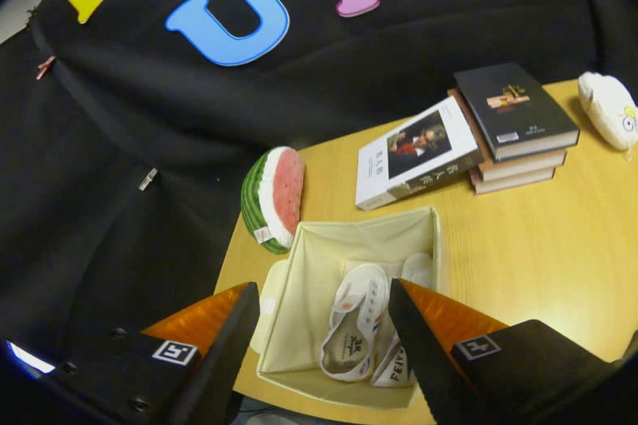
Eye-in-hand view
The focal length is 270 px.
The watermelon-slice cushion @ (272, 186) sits 58 cm from the camera.
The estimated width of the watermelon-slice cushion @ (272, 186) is 14 cm.
